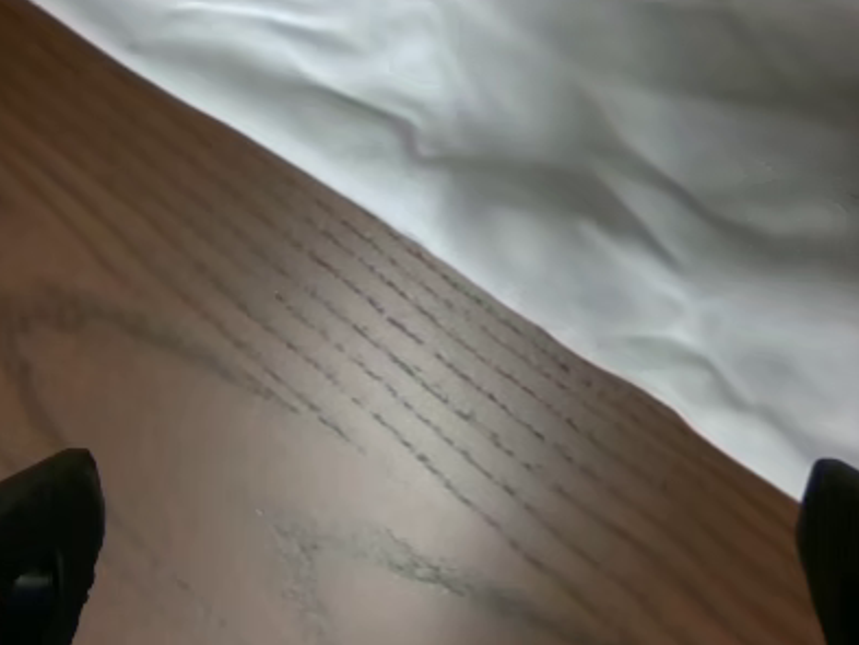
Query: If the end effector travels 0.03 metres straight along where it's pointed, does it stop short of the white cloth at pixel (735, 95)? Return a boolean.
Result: True
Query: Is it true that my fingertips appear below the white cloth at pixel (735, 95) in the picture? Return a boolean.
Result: True.
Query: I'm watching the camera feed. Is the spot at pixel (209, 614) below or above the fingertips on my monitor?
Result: Below.
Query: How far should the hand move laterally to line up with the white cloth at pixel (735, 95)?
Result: 57 millimetres to the right.
